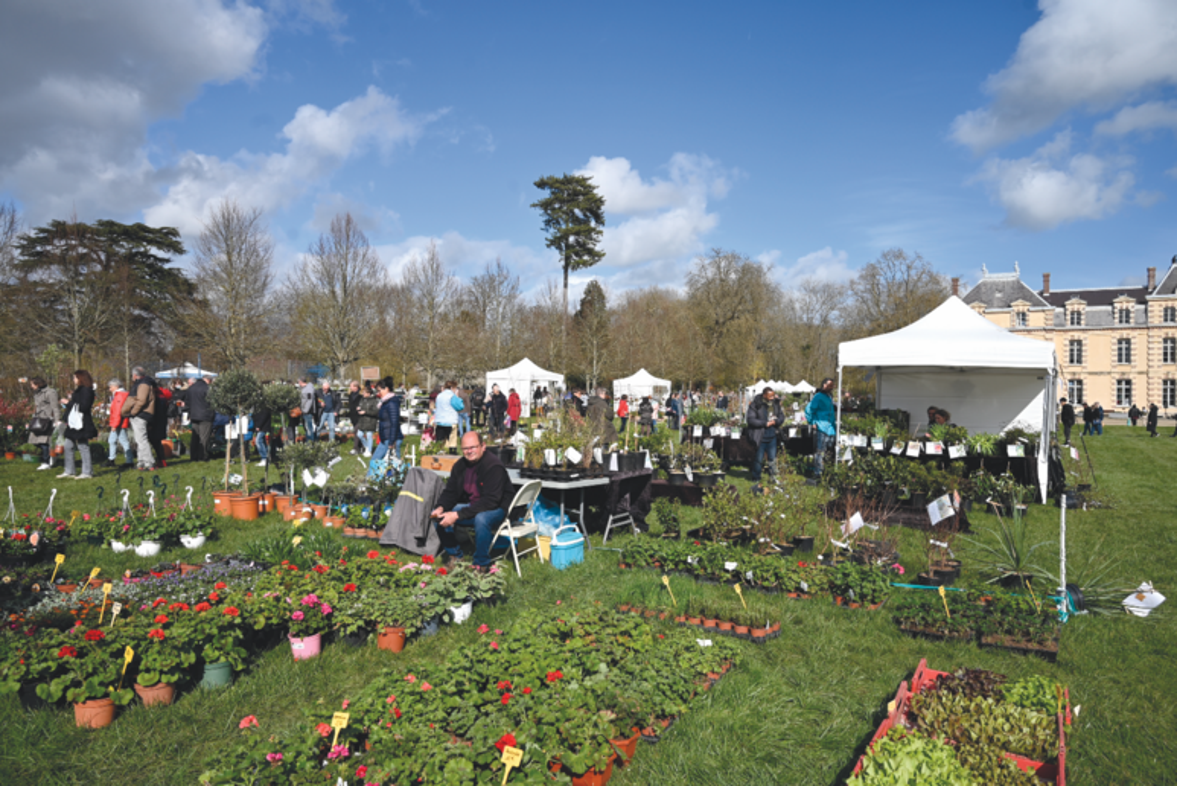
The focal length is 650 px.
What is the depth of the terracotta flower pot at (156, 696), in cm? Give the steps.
Edge pixels: (135, 690), (175, 689)
Actual size ≈ 19.4 cm
Size in pixels = sqrt((175 - 135)^2 + (690 - 689)^2) = 40 px
Depth = focal length * actual size / size in pixels = 650 * 19.4 / 40 = 315.2 cm
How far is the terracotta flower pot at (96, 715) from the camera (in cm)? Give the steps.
Edge pixels: (73, 712), (114, 712)
Actual size ≈ 18.8 cm
Size in pixels = 114 - 73 = 41 px
Depth = focal length * actual size / size in pixels = 650 * 18.8 / 41 = 298.0 cm
